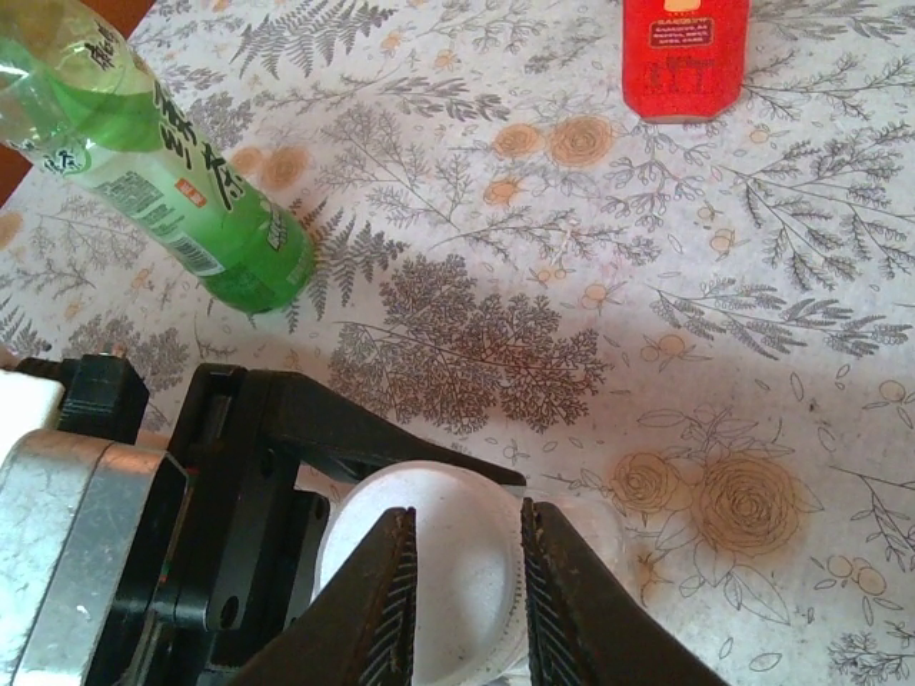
**Question:** Seen from the wrist camera, is moving the red bottle seen at [684, 57] toward the green bottle seen at [172, 186] a move to the right or to the left?
Options: right | left
**Answer:** left

**Question:** Would the gripper's fingertips be short of the green bottle seen at [172, 186] after a 10 centimetres push forward?
Options: No | Yes
**Answer:** Yes

**Question:** Relative to where the red bottle seen at [684, 57] is in the frame, is the green bottle seen at [172, 186] up or down?
Options: down | up
**Answer:** down

